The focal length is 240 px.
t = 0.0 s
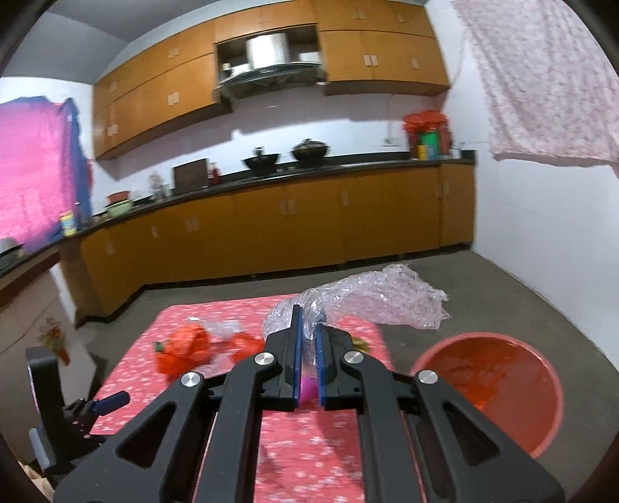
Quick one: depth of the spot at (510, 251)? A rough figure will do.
approximately 1.2 metres

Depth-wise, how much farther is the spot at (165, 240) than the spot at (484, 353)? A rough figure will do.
approximately 1.4 metres

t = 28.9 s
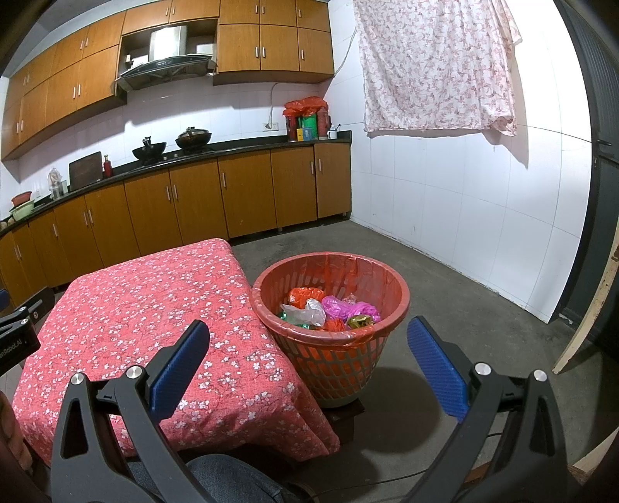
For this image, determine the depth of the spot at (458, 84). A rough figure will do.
approximately 0.9 metres

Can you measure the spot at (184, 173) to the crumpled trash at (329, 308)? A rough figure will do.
approximately 1.5 metres

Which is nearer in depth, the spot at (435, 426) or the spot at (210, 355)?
the spot at (210, 355)

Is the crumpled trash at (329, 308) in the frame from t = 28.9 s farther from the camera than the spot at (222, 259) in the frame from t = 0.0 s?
no

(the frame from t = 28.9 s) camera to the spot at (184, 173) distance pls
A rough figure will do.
approximately 1.5 metres

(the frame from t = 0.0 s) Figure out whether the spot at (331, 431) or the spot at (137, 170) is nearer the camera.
the spot at (331, 431)

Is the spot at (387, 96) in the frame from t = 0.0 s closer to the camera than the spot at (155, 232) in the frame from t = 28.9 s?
no

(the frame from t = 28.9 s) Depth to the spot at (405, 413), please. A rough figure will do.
approximately 0.6 metres

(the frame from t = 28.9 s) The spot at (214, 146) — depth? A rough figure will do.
approximately 1.9 metres

